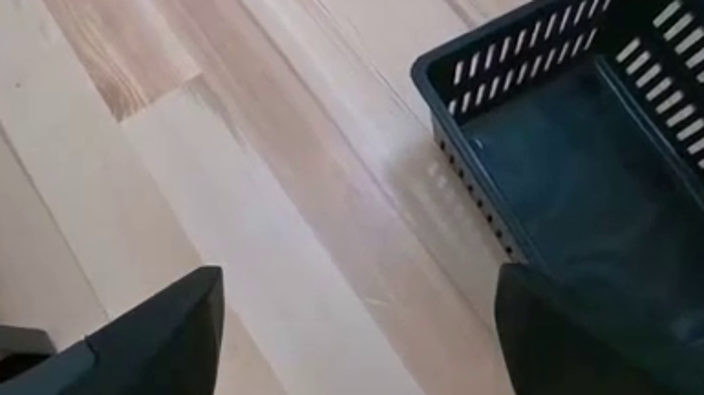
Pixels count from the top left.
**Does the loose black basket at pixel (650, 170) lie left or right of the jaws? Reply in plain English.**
Relative to the gripper, the loose black basket at pixel (650, 170) is on the right.

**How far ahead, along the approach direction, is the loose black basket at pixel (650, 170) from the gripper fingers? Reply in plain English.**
Depth-wise, along the approach, the loose black basket at pixel (650, 170) lies in front of the fingers by 137 mm.

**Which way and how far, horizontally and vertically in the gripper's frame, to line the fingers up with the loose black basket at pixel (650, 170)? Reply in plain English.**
In the end effector's frame, pointing the fingers straight at the loose black basket at pixel (650, 170) calls for a shift of 130 mm to the right and 23 mm down.

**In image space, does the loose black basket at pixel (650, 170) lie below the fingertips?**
No.

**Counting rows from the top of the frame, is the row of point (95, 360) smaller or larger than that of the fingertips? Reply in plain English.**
The row number is larger for point (95, 360).

